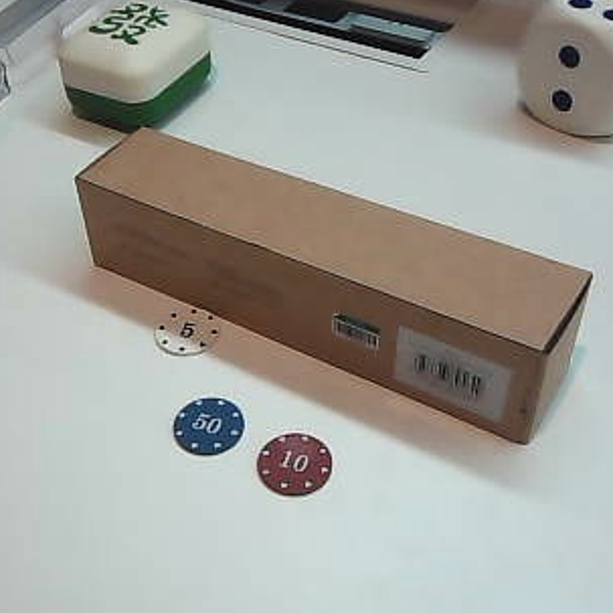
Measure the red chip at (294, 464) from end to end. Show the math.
Real size: about 3.7 cm
Opposite edges: (257, 464), (330, 464)
Apparent size = 330 - 257 = 73 px
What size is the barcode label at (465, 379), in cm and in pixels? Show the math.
Real size: about 5.8 cm
Opposite edges: (396, 352), (505, 396)
Apparent size = sqrt((505 - 396)^2 + (396 - 352)^2) = 118 px
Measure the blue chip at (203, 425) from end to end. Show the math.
Real size: about 3.7 cm
Opposite edges: (174, 425), (243, 425)
Apparent size = 243 - 174 = 69 px
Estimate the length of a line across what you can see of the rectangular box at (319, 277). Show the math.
Real size: about 9.0 cm
Opposite edges: (297, 348), (347, 194)
Apparent size = sqrt((347 - 297)^2 + (348 - 194)^2) = 162 px
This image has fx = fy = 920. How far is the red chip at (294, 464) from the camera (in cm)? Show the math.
Depth = focal length * real size / apparent size = 920 * 3.7 / 73 = 46.6 cm
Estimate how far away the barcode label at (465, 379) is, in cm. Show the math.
Depth = focal length * real size / apparent size = 920 * 5.8 / 118 = 45.2 cm
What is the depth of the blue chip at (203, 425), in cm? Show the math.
Depth = focal length * real size / apparent size = 920 * 3.7 / 69 = 49.3 cm
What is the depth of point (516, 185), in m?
0.61
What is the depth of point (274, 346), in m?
0.53
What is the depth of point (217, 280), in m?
0.53
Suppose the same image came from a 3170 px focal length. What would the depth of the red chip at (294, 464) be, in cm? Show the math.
Depth = focal length * real size / apparent size = 3170 * 3.7 / 73 = 160.7 cm
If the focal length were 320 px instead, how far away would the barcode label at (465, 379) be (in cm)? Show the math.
Depth = focal length * real size / apparent size = 320 * 5.8 / 118 = 15.7 cm
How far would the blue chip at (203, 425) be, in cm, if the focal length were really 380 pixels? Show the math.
Depth = focal length * real size / apparent size = 380 * 3.7 / 69 = 20.4 cm
